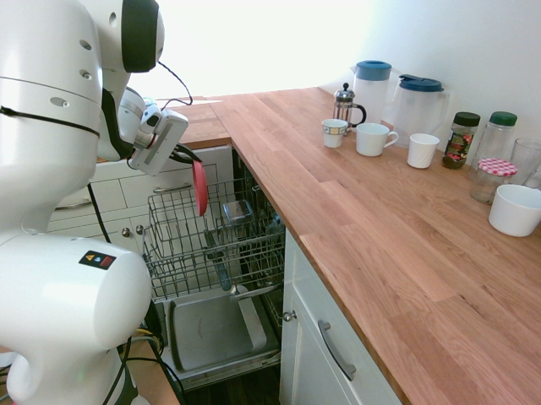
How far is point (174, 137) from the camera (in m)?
0.932
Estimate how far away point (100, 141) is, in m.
0.701
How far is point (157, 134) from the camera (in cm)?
90.7
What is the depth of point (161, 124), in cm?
88.5
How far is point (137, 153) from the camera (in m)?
0.924
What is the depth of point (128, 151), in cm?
74.9
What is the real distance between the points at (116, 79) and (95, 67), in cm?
4.0
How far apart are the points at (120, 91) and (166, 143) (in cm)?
32.2
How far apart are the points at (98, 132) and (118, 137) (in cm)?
4.3
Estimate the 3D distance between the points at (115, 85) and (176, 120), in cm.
31.3
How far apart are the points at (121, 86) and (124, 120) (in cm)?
15.3
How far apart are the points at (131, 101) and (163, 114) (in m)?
0.133
